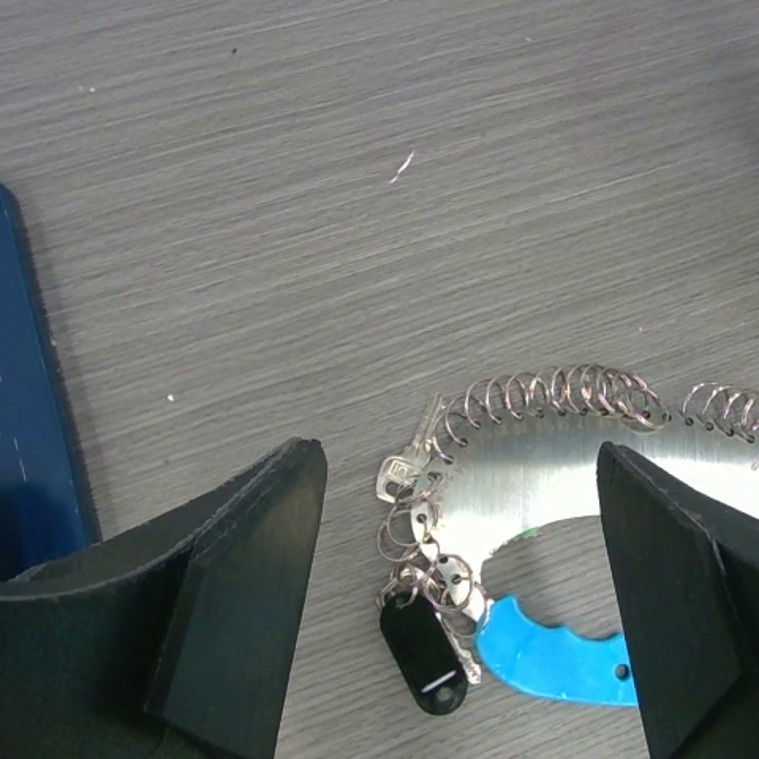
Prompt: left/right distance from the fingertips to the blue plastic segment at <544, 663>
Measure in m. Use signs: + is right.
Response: 0.031

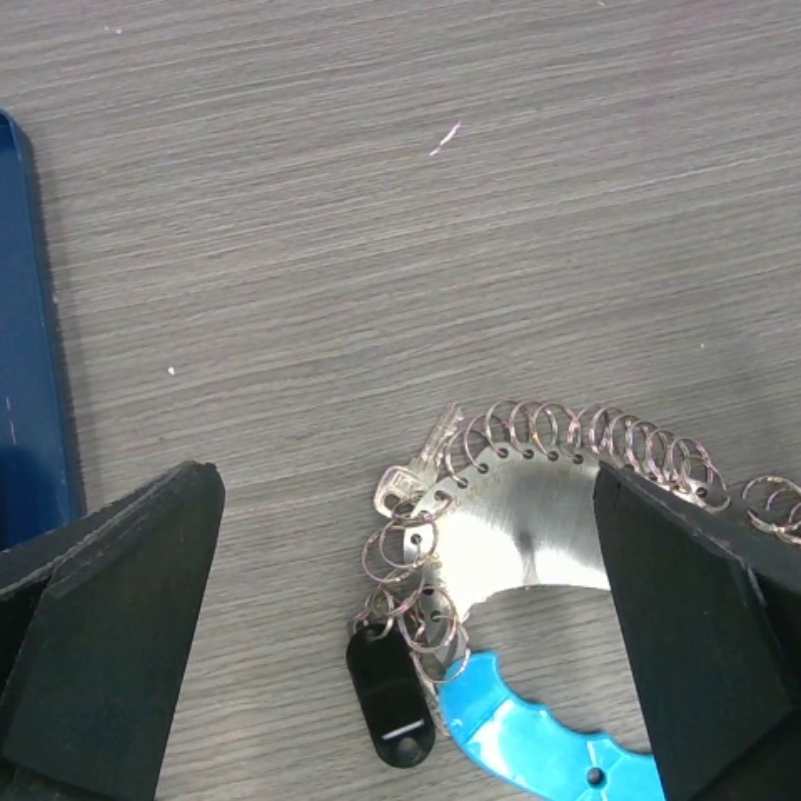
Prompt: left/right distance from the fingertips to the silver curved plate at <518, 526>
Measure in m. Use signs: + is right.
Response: 0.040

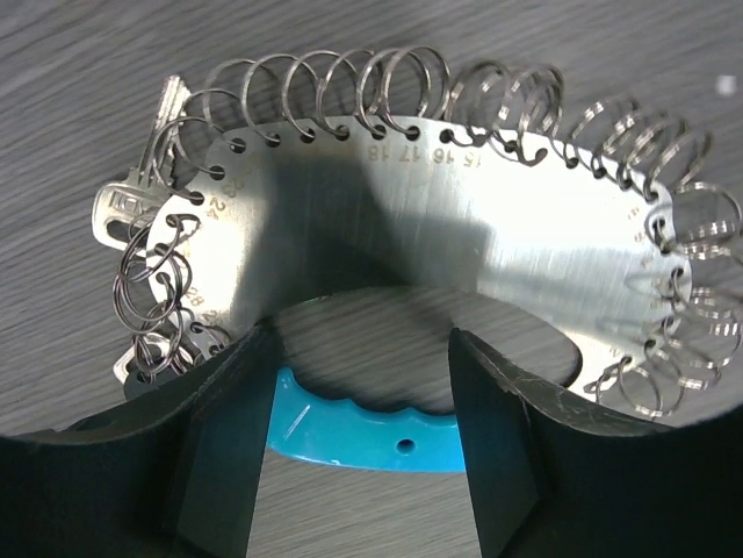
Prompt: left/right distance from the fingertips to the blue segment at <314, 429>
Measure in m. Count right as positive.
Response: -0.017

